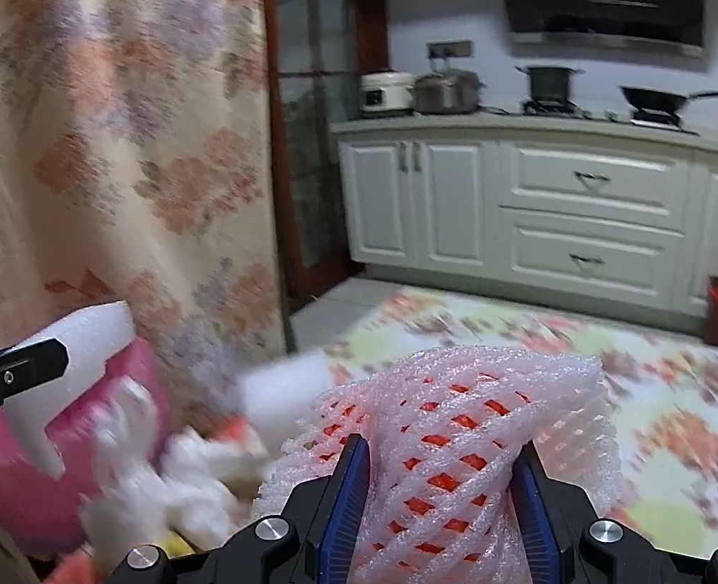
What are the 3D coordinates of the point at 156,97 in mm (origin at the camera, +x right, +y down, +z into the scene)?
(-289, -272, 523)

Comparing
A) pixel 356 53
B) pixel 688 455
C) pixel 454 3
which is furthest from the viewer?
pixel 356 53

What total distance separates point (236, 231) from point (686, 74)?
1951 mm

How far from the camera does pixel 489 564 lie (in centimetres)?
8.0

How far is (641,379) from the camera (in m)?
0.36

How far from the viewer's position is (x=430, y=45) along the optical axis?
6.761ft

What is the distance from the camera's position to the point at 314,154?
216.6 centimetres

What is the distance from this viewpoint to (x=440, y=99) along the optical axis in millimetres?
1743

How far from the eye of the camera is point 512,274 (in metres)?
1.74

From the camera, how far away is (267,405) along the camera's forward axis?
0.954 feet

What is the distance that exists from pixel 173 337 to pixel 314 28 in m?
1.94

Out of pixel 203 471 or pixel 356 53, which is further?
pixel 356 53

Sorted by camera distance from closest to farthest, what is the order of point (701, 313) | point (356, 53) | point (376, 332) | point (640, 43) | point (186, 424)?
point (376, 332) → point (186, 424) → point (701, 313) → point (640, 43) → point (356, 53)

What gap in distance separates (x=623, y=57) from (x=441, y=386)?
2.13 m

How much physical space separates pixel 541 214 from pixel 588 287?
0.34 m

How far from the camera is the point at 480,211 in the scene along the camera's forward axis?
1713mm

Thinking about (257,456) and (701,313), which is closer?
(257,456)

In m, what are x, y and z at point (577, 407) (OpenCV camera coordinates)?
(0.056, 0.029, 0.100)

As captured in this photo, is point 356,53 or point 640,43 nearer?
point 640,43

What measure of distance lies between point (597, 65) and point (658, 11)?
0.42 metres

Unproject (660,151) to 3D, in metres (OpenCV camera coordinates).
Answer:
(1.004, -0.525, 1.203)

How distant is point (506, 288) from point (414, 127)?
0.78 metres

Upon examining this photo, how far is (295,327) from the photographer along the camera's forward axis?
1907 mm
